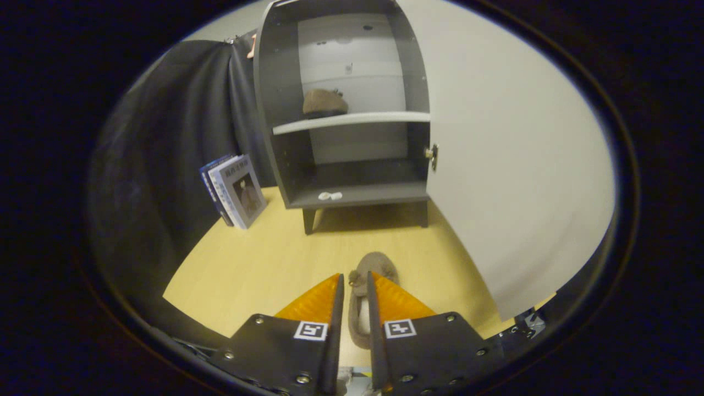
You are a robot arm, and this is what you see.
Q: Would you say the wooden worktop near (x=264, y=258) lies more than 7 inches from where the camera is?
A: Yes.
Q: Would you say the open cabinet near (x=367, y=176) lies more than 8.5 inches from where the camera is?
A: Yes.
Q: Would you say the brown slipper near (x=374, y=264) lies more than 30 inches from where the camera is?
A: No.
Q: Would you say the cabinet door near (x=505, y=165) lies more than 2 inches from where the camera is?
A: Yes.
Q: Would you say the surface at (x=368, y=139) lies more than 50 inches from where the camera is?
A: No.
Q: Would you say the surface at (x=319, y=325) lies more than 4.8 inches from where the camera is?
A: No.
